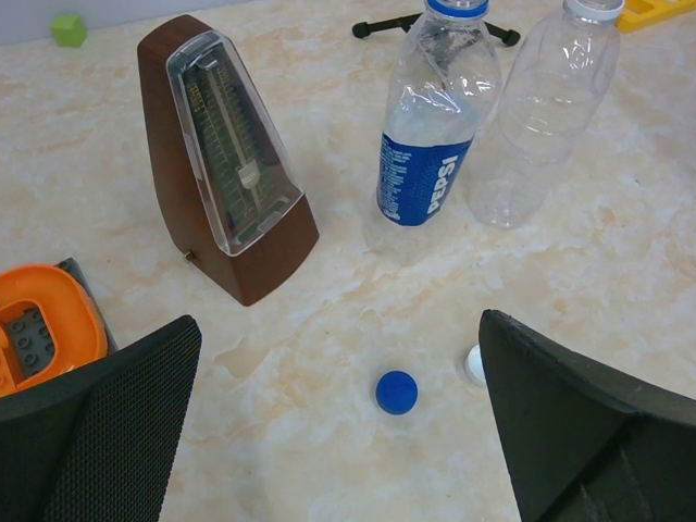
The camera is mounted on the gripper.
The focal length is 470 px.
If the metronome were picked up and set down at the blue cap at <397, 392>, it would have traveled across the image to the right.
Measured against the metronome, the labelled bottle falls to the right in the image.
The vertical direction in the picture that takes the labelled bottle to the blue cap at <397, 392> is down.
